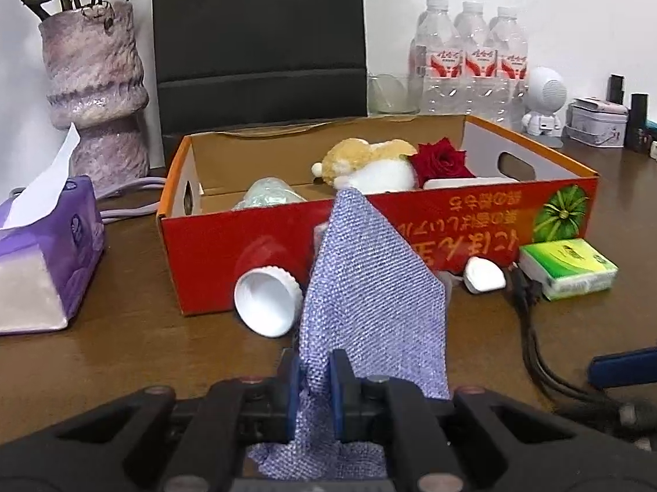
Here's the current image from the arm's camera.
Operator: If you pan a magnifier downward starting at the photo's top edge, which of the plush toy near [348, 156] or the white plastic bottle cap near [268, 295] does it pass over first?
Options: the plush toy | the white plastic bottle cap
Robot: the plush toy
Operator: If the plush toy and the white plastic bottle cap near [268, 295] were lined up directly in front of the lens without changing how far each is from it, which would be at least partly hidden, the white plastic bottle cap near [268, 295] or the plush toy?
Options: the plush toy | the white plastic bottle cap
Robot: the plush toy
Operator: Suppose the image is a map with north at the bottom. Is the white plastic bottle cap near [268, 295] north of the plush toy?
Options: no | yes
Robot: yes
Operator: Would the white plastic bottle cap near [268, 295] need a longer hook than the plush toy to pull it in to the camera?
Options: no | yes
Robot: no
